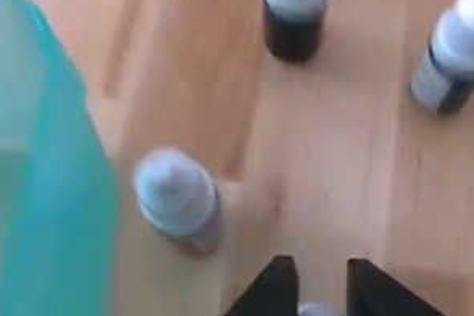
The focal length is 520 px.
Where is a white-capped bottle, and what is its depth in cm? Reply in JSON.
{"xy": [176, 191], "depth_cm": 11.0}
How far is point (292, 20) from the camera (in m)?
0.145
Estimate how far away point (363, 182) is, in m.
0.156
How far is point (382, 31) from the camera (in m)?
0.170
